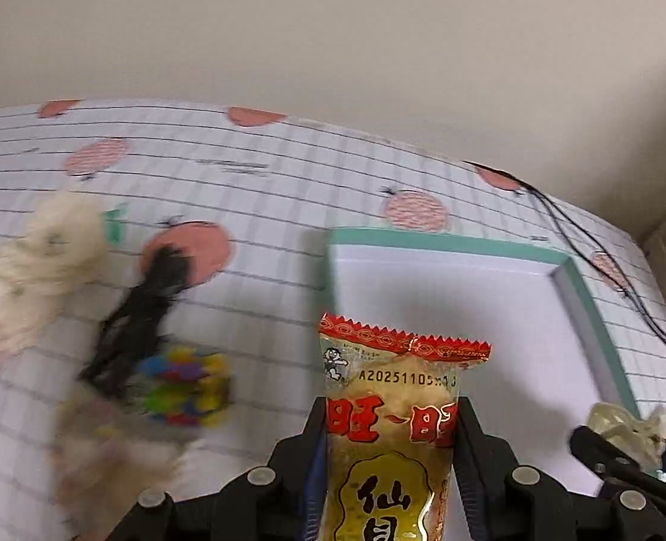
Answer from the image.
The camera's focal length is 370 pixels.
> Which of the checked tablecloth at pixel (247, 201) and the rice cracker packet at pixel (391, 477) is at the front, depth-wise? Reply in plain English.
The checked tablecloth at pixel (247, 201) and the rice cracker packet at pixel (391, 477) differ in depth, and the closer of them is the rice cracker packet.
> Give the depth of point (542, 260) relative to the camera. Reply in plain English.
The image puts point (542, 260) at a depth of 10.9 in.
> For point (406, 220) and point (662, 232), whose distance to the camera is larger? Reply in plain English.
Depth comparison of point (406, 220) and point (662, 232): the farther is point (662, 232).
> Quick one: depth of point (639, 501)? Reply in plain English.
Relative to the camera, point (639, 501) sits at a depth of 1.9 in.
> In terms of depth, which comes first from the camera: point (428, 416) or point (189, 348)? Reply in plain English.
The nearer to the camera, of point (428, 416) and point (189, 348), is point (428, 416).
